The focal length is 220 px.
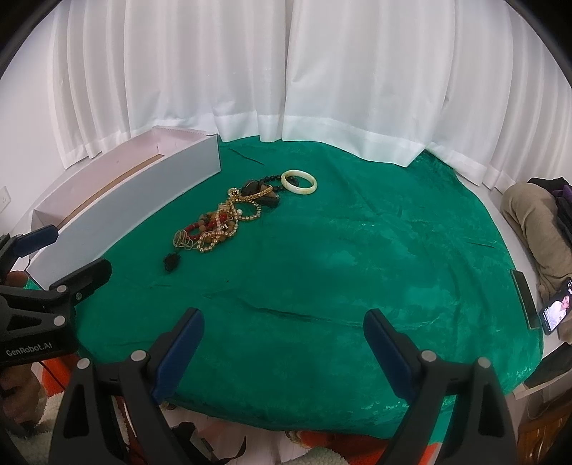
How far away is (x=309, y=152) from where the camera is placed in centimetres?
57.7

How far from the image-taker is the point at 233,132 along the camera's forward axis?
2.084 ft

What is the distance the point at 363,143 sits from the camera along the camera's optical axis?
0.558 meters

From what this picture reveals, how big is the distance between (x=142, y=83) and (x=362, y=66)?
0.756 meters

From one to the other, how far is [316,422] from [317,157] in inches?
22.40

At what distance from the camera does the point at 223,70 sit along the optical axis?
0.494m

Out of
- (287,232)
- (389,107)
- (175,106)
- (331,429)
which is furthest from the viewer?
(175,106)

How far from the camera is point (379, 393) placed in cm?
19.0

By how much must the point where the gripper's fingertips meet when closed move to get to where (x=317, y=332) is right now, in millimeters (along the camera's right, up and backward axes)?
(40, -67, -117)

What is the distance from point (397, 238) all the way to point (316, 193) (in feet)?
0.608

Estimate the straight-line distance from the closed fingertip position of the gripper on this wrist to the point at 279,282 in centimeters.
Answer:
16.6

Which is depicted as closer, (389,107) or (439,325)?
(439,325)

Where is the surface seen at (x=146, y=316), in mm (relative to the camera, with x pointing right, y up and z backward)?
(-185, -95, -244)

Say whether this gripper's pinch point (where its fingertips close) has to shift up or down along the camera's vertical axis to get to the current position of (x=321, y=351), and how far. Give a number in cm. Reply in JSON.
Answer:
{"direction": "down", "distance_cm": 8.5}

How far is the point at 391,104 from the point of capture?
460 millimetres

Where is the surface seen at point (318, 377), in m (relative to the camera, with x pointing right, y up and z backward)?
(0.039, -0.145, -0.208)

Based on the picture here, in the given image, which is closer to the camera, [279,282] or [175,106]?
[279,282]

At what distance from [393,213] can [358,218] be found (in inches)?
3.45

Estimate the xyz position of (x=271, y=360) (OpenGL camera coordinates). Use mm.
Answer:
(-13, -128, -222)

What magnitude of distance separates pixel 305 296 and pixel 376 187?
13.20 inches

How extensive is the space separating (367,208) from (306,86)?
41.2cm

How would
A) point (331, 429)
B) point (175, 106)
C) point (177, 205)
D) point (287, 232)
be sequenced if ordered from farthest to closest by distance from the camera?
point (175, 106) > point (177, 205) > point (287, 232) > point (331, 429)

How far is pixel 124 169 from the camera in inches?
20.44

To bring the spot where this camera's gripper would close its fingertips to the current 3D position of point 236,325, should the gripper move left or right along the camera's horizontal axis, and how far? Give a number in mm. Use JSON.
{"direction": "left", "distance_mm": 57}

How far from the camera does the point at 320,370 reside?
214 mm

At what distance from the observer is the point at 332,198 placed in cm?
42.8
